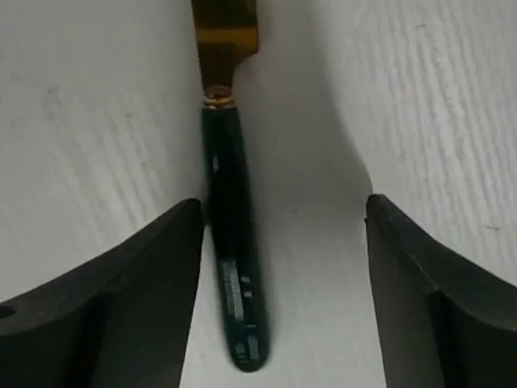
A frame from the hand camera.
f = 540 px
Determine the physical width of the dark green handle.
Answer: 1.1cm
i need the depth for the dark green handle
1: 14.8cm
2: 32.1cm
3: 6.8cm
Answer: 1
